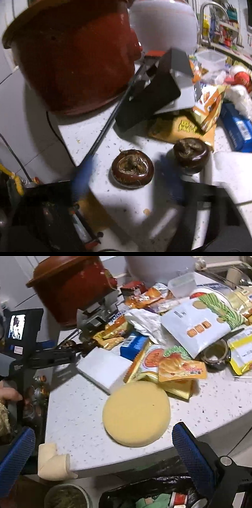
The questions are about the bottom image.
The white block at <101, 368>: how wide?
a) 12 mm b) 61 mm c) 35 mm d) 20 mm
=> b
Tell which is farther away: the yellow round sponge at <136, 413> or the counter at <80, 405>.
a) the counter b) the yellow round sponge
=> a
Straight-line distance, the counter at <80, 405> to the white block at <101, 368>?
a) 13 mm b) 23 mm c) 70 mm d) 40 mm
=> c
